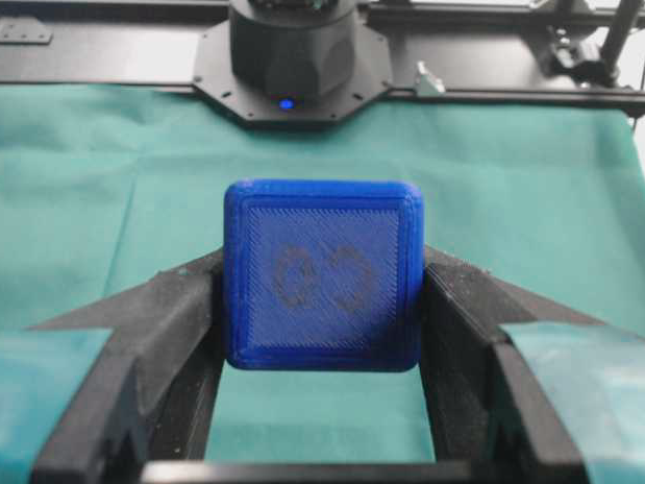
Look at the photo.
1. How far off is point (271, 245) from whoever took this picture?
133 millimetres, roughly.
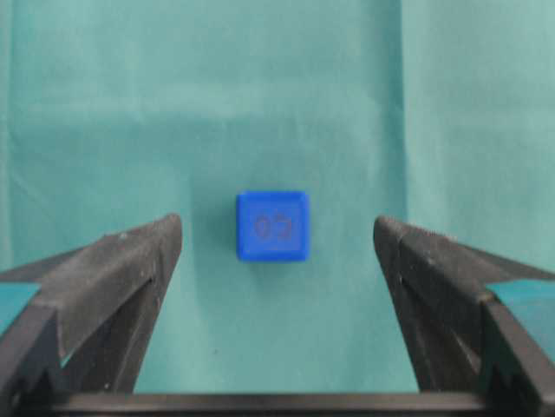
2. How far off is point (426, 213) from whoever took this picture?
332 millimetres, roughly.
